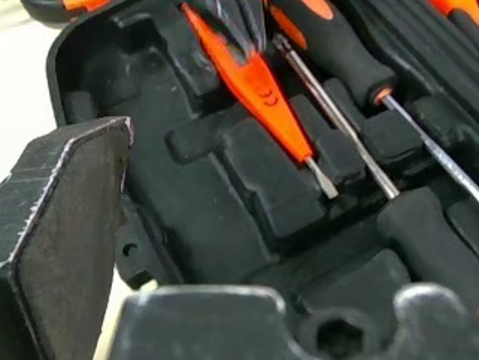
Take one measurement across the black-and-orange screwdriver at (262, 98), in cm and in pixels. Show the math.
True size ≈ 1.4 cm
Endpoints: (248, 108), (278, 88)
Size in the image = √((278 - 248)² + (108 - 88)²) = 36 px
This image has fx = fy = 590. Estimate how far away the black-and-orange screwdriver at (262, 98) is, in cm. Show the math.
Depth = focal length × true size / size in the image = 590 × 1.4 / 36 = 22.9 cm
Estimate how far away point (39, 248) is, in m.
0.063
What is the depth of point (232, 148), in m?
0.220
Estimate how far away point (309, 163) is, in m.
0.215
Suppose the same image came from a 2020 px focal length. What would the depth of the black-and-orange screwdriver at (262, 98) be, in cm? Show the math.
Depth = focal length × true size / size in the image = 2020 × 1.4 / 36 = 78.6 cm
